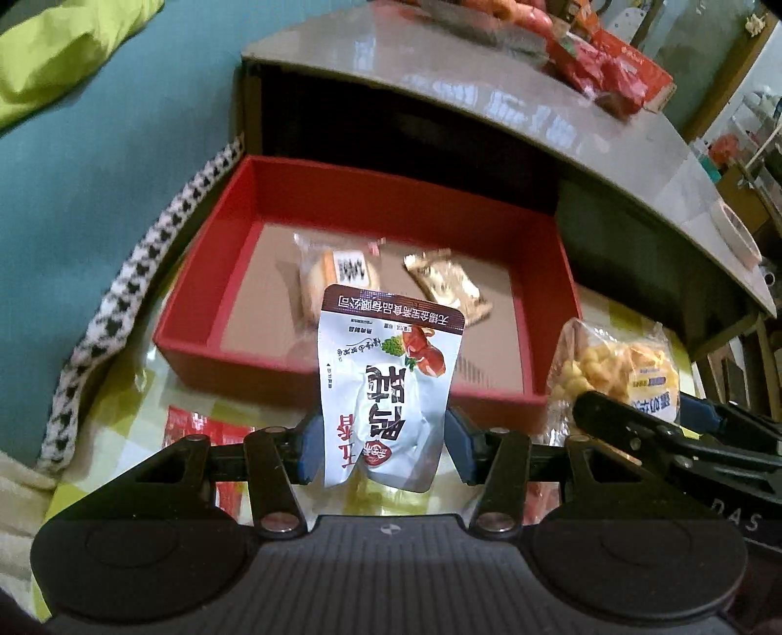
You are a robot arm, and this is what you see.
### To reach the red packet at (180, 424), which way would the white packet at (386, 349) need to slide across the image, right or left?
left

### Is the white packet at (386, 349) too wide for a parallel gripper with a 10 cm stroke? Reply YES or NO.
NO

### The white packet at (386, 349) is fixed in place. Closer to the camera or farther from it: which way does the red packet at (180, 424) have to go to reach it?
closer

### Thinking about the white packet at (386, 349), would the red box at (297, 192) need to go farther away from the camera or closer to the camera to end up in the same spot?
closer

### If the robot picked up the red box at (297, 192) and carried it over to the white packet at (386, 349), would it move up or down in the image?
down

